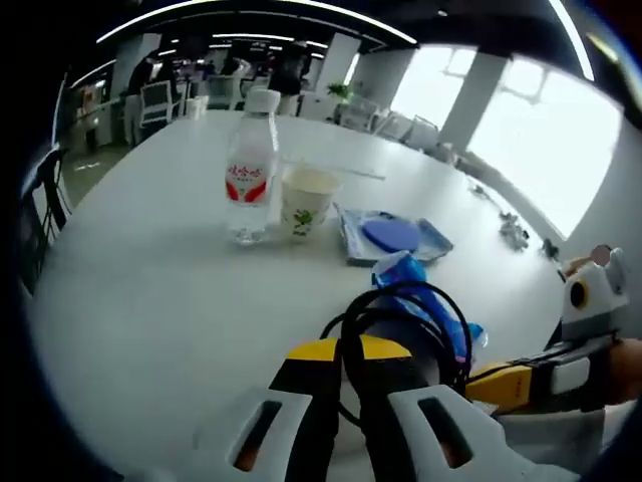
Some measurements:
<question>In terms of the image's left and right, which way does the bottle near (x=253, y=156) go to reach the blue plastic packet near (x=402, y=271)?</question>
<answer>right</answer>
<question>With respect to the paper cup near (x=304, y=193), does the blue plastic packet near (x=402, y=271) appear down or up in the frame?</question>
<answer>down</answer>
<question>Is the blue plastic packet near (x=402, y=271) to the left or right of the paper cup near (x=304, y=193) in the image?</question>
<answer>right</answer>
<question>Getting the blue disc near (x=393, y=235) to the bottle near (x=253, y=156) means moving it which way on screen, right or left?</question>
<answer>left</answer>
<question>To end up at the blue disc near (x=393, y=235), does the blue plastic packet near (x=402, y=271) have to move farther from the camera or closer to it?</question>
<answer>farther</answer>
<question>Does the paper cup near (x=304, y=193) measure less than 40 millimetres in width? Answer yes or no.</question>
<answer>no</answer>
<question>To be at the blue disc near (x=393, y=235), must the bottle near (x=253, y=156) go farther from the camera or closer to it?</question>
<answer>farther</answer>
